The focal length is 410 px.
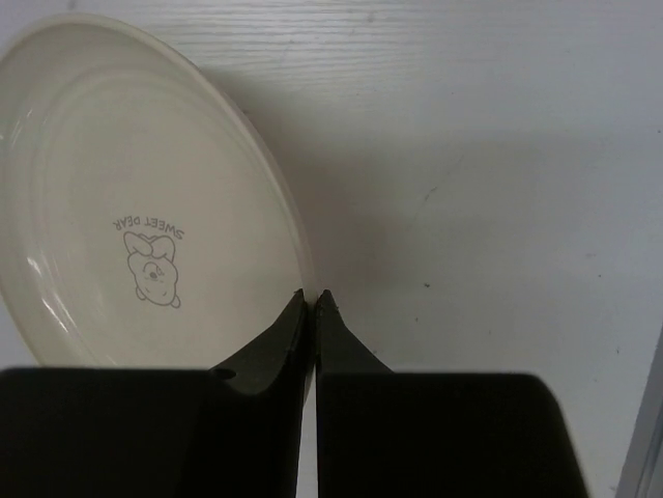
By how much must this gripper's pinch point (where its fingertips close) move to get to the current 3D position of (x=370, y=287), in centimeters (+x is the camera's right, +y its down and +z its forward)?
(3.0, 0.3, 10.0)

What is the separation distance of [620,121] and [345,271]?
0.545ft

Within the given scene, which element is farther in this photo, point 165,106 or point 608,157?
point 608,157

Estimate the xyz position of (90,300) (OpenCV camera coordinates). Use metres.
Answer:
(-0.128, 0.024, 0.213)

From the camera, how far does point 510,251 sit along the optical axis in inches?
9.27

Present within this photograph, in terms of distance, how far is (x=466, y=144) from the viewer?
0.216 meters

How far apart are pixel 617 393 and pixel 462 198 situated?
174 millimetres

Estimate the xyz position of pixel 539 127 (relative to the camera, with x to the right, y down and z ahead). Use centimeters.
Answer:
(10.9, -6.7, 21.1)

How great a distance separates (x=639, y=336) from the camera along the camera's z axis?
25.0 centimetres

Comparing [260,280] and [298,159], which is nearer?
[260,280]

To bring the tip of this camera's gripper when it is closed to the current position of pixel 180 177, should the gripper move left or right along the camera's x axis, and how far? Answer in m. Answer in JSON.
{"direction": "left", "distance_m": 0.058}

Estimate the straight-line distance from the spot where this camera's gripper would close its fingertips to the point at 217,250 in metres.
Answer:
0.056

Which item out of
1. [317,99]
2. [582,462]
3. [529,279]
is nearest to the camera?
[317,99]

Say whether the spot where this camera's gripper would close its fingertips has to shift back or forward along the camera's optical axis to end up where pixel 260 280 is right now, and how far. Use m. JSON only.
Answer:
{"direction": "forward", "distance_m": 0.025}

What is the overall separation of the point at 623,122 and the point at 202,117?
0.208m

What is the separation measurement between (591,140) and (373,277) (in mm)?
138

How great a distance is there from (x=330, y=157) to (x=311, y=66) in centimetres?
4.7

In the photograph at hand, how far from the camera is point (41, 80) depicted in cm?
17.2

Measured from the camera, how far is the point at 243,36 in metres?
0.204

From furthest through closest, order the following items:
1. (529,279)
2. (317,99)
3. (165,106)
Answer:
(529,279)
(317,99)
(165,106)

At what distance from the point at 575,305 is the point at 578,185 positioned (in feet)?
0.245

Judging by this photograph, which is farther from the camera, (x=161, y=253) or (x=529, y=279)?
(x=529, y=279)

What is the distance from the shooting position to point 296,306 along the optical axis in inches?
4.92

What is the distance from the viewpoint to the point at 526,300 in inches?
9.68

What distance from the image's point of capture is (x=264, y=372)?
0.248 ft

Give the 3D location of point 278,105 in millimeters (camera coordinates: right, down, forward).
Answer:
(-28, -79, 214)

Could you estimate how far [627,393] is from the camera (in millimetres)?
265
